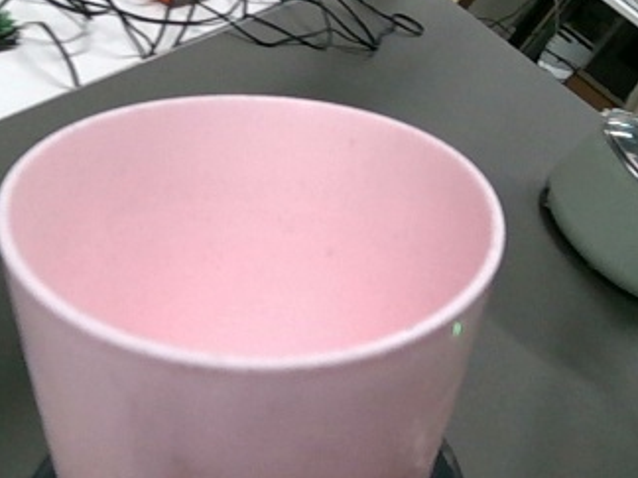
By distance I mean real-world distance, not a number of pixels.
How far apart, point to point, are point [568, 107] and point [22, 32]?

Somewhere around 97.7 cm.

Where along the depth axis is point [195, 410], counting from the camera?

About 8.4 cm.

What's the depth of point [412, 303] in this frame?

13.2 cm, roughly.

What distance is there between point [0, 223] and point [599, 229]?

About 93.3 cm apart.

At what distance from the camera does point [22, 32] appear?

73.2 cm from the camera.

